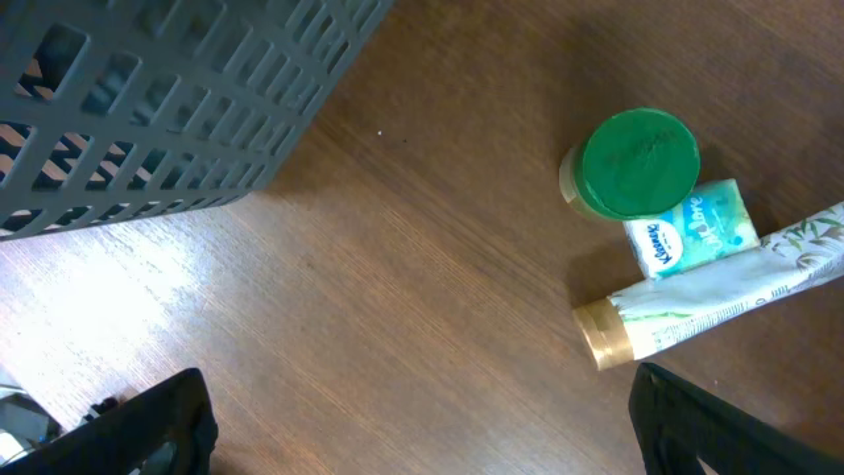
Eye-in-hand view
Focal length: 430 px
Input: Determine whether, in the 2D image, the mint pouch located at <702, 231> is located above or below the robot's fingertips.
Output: Above.
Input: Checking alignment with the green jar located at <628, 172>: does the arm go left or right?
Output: Right.
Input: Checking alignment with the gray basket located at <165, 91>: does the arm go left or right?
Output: Left.
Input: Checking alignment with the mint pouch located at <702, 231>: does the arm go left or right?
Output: Right.
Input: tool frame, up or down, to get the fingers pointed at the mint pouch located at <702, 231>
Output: Down.
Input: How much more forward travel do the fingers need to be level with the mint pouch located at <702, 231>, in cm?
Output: 19.9 centimetres.
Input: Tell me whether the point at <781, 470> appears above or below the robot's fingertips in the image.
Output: Below.
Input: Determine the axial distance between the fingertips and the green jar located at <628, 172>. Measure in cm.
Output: 17.3 centimetres.
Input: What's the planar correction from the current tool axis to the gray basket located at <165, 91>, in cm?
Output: Left 11.1 centimetres, up 4.8 centimetres.
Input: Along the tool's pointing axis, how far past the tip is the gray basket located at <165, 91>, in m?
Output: 0.122 metres.
